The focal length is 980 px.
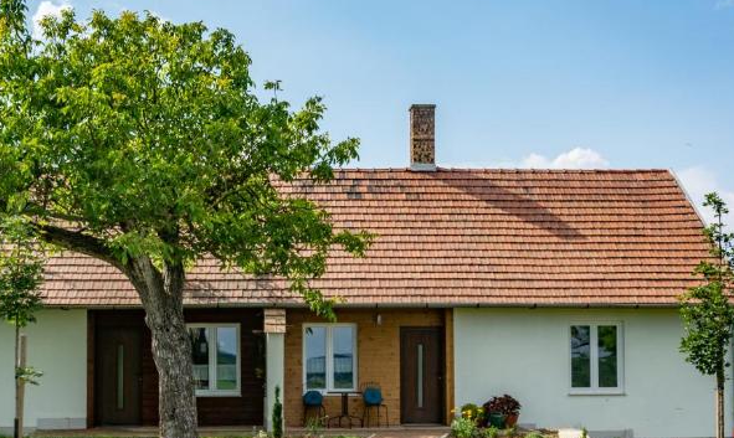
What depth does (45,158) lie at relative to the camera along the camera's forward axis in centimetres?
1386

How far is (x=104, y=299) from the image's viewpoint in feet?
65.5

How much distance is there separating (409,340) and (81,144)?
31.3 feet

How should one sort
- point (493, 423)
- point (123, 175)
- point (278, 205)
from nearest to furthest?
point (123, 175) → point (278, 205) → point (493, 423)

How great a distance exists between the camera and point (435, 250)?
863 inches

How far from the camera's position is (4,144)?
13.7 metres

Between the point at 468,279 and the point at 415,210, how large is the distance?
276 centimetres

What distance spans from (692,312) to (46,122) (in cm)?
968

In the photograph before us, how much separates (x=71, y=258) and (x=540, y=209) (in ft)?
36.0

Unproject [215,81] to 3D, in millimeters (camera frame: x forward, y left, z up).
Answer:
(15694, 2439, 2216)

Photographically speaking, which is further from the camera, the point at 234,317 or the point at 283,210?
the point at 234,317

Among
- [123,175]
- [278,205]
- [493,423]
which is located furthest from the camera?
[493,423]

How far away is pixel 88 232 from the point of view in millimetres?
17557

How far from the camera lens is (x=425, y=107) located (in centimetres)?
2453

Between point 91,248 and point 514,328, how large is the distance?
9.29 meters

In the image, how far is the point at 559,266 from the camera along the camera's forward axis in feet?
71.0

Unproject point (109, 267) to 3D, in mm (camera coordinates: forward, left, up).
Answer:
(20919, 5593, -1049)

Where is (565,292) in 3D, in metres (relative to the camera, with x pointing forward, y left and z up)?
(20.88, -4.16, -1.55)

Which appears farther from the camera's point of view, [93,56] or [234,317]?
[234,317]

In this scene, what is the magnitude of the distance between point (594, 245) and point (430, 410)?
527 cm

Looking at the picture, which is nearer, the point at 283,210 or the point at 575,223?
the point at 283,210

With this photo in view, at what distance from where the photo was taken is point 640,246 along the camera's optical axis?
22.4m

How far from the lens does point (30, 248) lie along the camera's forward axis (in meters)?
14.7
